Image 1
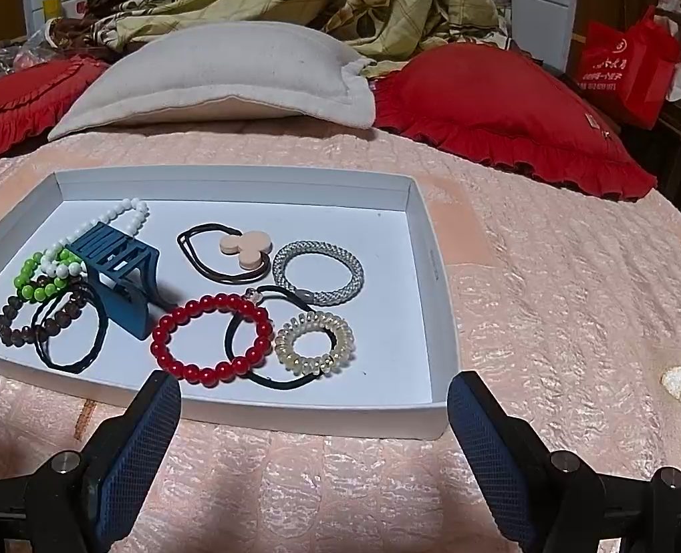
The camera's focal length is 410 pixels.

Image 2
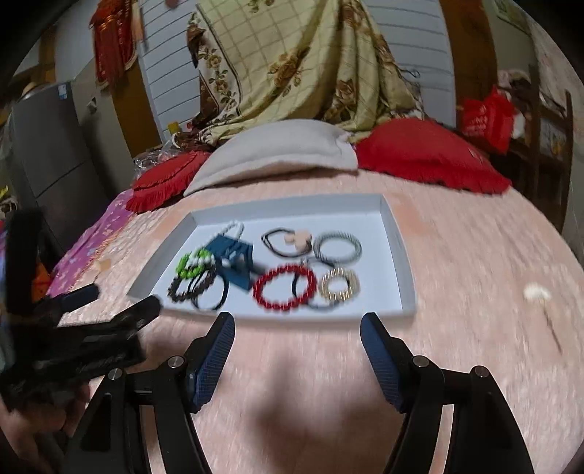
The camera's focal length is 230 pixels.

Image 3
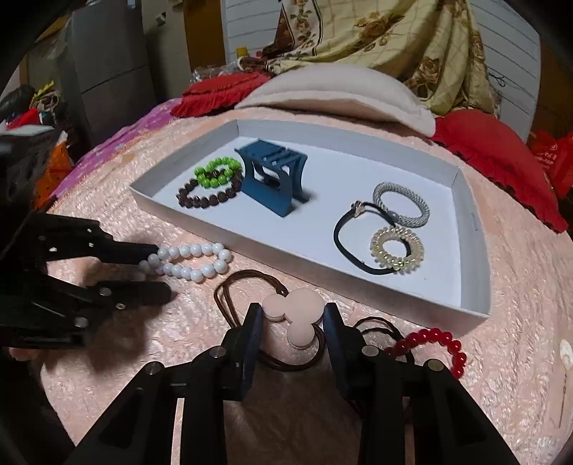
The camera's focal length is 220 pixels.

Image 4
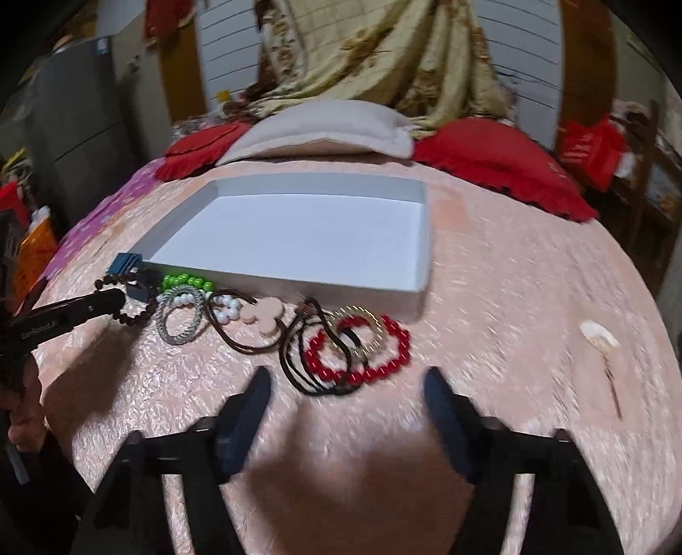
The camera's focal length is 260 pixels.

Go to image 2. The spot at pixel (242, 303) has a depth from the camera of 239 mm.
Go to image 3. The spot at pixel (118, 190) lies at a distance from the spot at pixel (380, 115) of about 456 mm.
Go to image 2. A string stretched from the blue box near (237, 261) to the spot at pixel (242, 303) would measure 47 mm.
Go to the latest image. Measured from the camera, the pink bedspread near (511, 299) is 200 mm away.
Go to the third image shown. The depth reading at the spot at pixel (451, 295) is 129 mm.
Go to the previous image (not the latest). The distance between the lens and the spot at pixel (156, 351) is 114 mm.
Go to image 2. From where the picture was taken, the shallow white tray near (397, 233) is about 237 mm away.
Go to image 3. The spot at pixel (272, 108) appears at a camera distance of 411 mm.
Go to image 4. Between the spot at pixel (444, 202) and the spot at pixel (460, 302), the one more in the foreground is the spot at pixel (460, 302).
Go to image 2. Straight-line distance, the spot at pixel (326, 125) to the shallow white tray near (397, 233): 448 mm.
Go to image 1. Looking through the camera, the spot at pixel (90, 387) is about 171 mm away.
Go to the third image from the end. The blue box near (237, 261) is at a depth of 232 mm.
